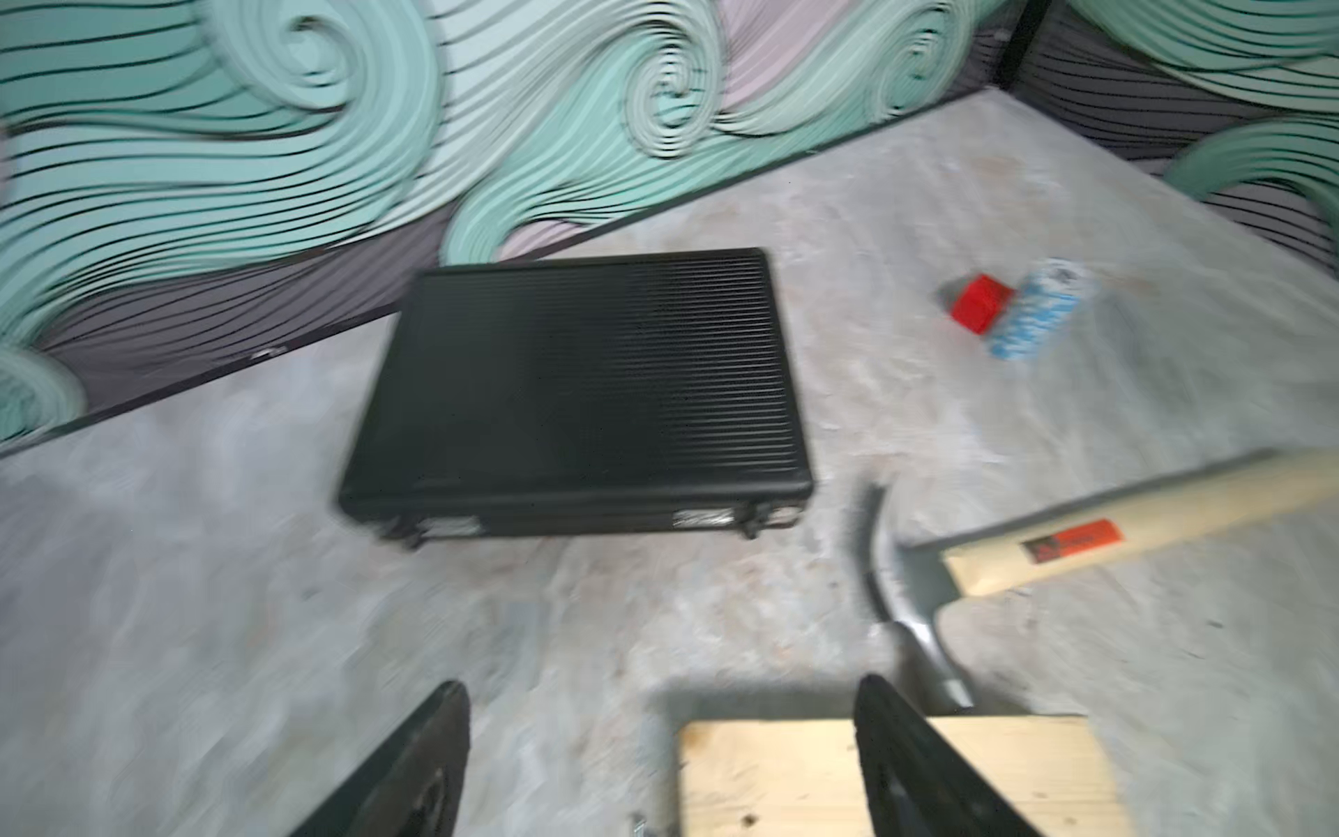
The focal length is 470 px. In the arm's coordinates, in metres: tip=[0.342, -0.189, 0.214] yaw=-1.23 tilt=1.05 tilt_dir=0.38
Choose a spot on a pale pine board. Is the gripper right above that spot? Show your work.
Pale pine board: at (774, 771)
Where the gripper would land: (684, 730)
Offset right in the picture ~ 0.043 m
Offset up in the picture ~ -0.016 m
Picture right, in the arm's axes = (cos(yaw), sin(yaw)) = (cos(-1.23), sin(-1.23)) = (0.334, -0.942)
Picture up, in the arm's axes = (-sin(yaw), cos(yaw)) = (0.942, 0.334)
Move = offset right * picture right + offset up * picture up = 0.043 * (0.334, -0.942) + (-0.016) * (0.942, 0.334) = (-0.001, -0.046) m
Target = tip + move = (0.342, -0.189) + (-0.001, -0.046) = (0.341, -0.235) m
Distance to move = sqrt((-0.001)**2 + (-0.046)**2) = 0.046 m
Lined up (within 0.02 m)? 0.046 >= 0.02, so no
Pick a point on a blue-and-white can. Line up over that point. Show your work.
Blue-and-white can: at (1057, 286)
Where the gripper would land: (684, 730)
Offset right in the picture ~ 0.282 m
Offset up in the picture ~ 0.259 m
Picture right, in the arm's axes = (cos(yaw), sin(yaw)) = (cos(-1.23), sin(-1.23)) = (0.334, -0.942)
Picture up, in the arm's axes = (-sin(yaw), cos(yaw)) = (0.942, 0.334)
Move = offset right * picture right + offset up * picture up = 0.282 * (0.334, -0.942) + 0.259 * (0.942, 0.334) = (0.338, -0.179) m
Target = tip + move = (0.342, -0.189) + (0.338, -0.179) = (0.680, -0.368) m
Distance to move = sqrt(0.338**2 + (-0.179)**2) = 0.382 m
Lined up before the move (within 0.02 m)? 0.382 >= 0.02, so no
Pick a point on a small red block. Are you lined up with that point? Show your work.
Small red block: at (983, 300)
Where the gripper would land: (684, 730)
Offset right in the picture ~ 0.259 m
Offset up in the picture ~ 0.289 m
Picture right, in the arm's axes = (cos(yaw), sin(yaw)) = (cos(-1.23), sin(-1.23)) = (0.334, -0.942)
Picture up, in the arm's axes = (-sin(yaw), cos(yaw)) = (0.942, 0.334)
Move = offset right * picture right + offset up * picture up = 0.259 * (0.334, -0.942) + 0.289 * (0.942, 0.334) = (0.359, -0.147) m
Target = tip + move = (0.342, -0.189) + (0.359, -0.147) = (0.701, -0.336) m
Distance to move = sqrt(0.359**2 + (-0.147)**2) = 0.388 m
Lined up (within 0.02 m)? 0.388 >= 0.02, so no
